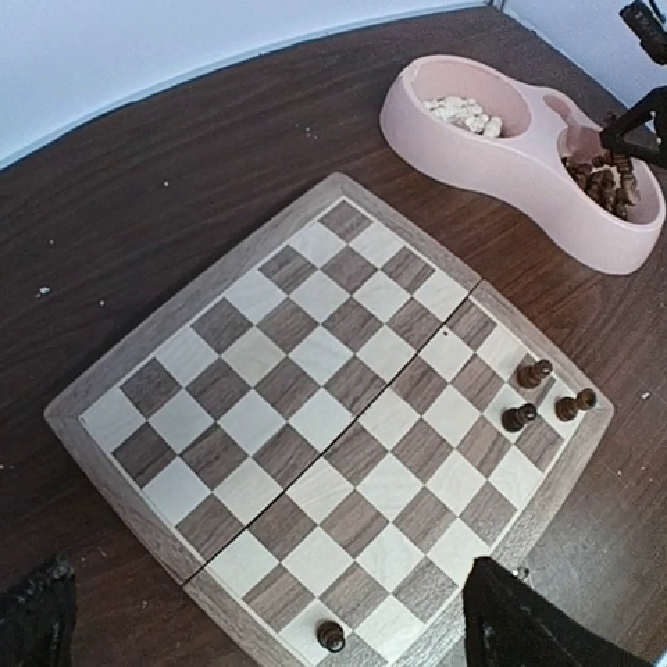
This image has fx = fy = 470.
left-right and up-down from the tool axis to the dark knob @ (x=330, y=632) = 3 centimetres to the right / 15 centimetres down.
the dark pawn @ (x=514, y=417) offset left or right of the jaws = 15 centimetres to the right.
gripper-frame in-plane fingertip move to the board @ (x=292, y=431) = 1 centimetre to the right / 7 centimetres down.
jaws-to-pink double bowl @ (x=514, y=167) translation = 21 centimetres to the right / 9 centimetres up / 32 centimetres forward.
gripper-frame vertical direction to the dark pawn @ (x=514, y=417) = Down.
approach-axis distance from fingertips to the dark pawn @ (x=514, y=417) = 16 centimetres.
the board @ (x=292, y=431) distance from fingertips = 18 centimetres.
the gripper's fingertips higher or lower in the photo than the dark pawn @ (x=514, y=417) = Lower.
